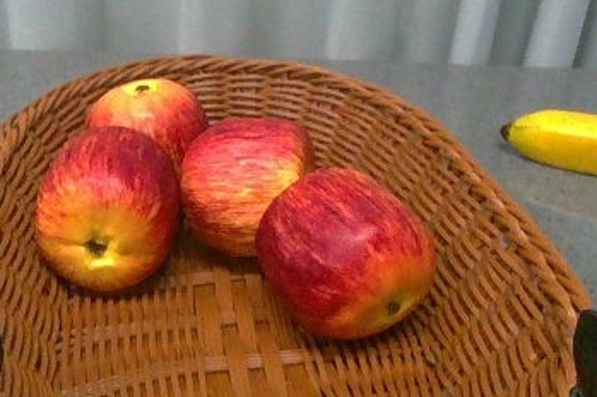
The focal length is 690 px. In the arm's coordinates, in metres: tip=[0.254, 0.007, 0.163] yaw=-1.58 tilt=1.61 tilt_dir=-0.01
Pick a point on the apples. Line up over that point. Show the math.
Apples: pixel (344, 254)
Going straight down, the gripper lands: below the image
Offset right in the image: about 0.044 m
Offset up in the image: about 0.138 m
Image right, in the arm's axes = (cos(yaw), sin(yaw)) = (cos(-1.58), sin(-1.58)) = (-0.009, -1.000)
Image up, in the arm's axes = (-sin(yaw), cos(yaw)) = (1.000, -0.009)
Move = offset right * image right + offset up * image up = 0.044 * (-0.009, -1.000) + 0.138 * (1.000, -0.009) = (0.138, -0.045) m
Goal = tip + move = (0.254, 0.007) + (0.138, -0.045) = (0.392, -0.038) m
Distance to move = sqrt(0.138^2 + (-0.045)^2) = 0.145 m
Lined up before moving (within 0.02 m)? 0.145 >= 0.02, so no
